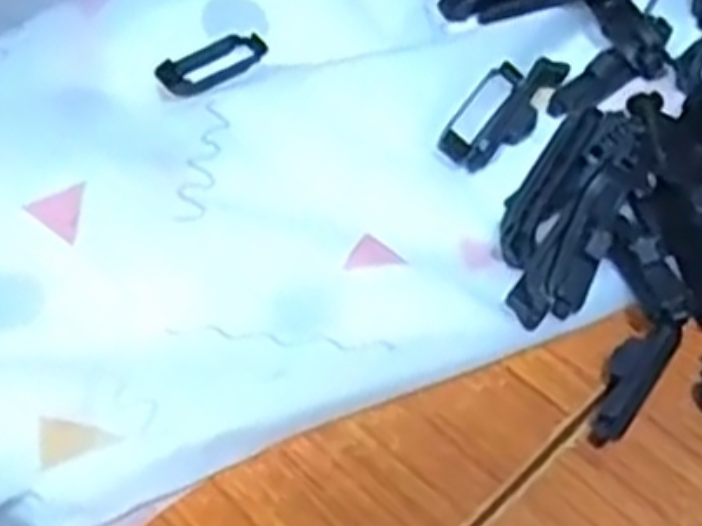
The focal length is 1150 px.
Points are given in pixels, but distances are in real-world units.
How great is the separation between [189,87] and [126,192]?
0.218ft

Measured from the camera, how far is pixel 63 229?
47.3 cm

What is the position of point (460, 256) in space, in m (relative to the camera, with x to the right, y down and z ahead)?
(0.045, -0.003, 0.476)

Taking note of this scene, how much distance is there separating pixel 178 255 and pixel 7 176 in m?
0.087

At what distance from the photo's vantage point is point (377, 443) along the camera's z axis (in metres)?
0.436

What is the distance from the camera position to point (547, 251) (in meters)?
0.465

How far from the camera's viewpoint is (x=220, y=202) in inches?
18.58

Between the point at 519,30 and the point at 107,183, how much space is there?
8.12 inches

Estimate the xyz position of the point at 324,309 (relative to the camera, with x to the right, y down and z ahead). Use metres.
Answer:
(-0.010, 0.018, 0.455)

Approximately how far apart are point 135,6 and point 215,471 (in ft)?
0.749

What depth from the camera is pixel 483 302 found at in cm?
45.8

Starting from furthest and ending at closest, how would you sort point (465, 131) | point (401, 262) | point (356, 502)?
point (465, 131), point (401, 262), point (356, 502)

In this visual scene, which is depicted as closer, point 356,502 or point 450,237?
point 356,502

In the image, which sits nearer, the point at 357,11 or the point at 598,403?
the point at 598,403

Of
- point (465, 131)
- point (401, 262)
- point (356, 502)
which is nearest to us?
point (356, 502)

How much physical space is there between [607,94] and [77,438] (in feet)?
0.929

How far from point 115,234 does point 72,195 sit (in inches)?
0.97

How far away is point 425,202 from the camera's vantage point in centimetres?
49.1

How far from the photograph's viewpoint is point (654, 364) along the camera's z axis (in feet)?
1.435

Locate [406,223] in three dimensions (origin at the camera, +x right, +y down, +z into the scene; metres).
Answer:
(0.023, -0.016, 0.481)

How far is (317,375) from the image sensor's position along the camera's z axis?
43.6 centimetres

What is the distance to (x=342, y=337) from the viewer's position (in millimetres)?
449

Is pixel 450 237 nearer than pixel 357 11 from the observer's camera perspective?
Yes
